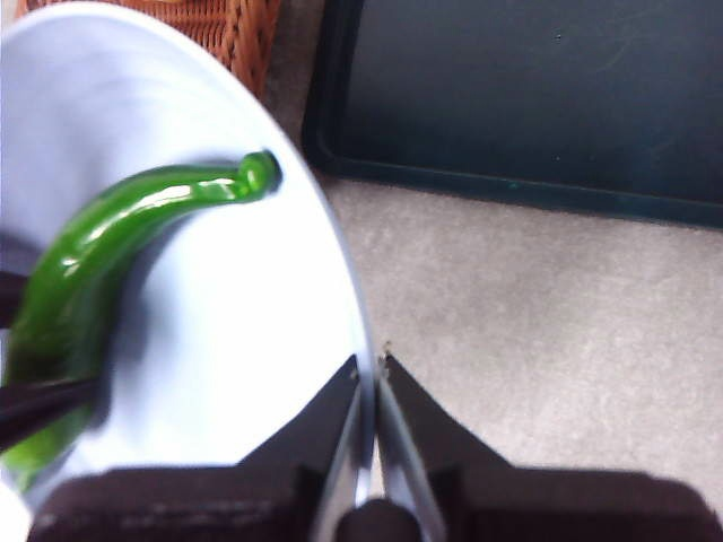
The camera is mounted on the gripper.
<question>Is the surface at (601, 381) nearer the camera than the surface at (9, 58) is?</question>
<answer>No.</answer>
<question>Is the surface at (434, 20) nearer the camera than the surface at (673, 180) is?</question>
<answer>No.</answer>
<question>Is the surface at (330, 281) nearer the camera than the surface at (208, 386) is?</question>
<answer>Yes.</answer>
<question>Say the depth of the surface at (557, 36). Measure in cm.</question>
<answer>24.7 centimetres.</answer>
